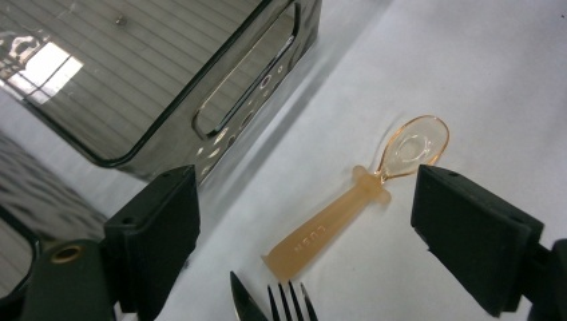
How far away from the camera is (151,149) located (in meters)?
0.113

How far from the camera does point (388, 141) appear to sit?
0.184 meters

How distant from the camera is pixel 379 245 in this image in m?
0.165

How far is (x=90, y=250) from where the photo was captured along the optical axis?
6.2 centimetres

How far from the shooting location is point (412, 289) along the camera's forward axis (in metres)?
0.158

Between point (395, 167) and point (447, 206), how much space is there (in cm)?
10.1

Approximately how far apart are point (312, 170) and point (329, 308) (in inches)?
3.07

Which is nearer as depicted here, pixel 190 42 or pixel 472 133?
pixel 472 133

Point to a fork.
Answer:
[297, 310]

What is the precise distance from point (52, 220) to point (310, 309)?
0.425ft

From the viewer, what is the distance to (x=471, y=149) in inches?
7.08

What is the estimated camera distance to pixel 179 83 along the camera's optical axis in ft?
0.654

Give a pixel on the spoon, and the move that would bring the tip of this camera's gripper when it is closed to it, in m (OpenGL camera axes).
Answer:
(348,214), offset (0.028, -0.023, -0.053)

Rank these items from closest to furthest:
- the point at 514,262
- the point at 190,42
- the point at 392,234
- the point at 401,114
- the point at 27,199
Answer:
the point at 514,262, the point at 27,199, the point at 392,234, the point at 401,114, the point at 190,42

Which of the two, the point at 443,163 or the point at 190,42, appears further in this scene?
the point at 190,42

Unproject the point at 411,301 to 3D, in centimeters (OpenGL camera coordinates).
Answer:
(6.9, -7.6, -15.6)

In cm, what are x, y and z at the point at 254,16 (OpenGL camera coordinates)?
(-1.2, 6.1, -12.1)

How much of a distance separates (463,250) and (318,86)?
14.4 cm

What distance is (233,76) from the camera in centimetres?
13.6
